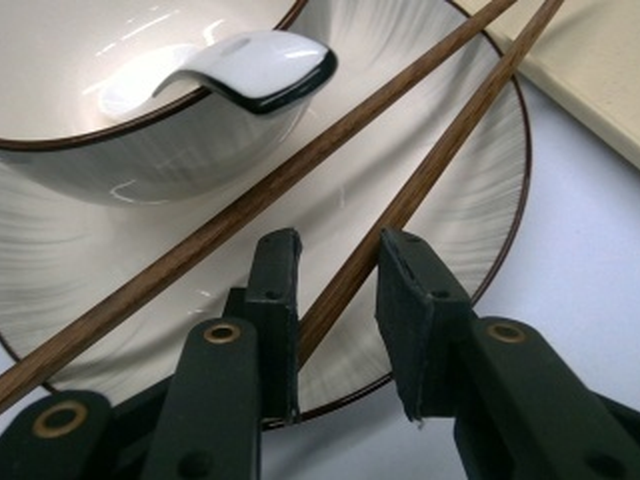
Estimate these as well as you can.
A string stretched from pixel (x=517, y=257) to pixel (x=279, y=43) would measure 106 mm.
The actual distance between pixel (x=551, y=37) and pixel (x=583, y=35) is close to 12 mm.
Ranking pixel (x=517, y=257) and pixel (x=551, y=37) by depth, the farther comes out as pixel (x=551, y=37).
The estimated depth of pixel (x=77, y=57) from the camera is 147 mm.
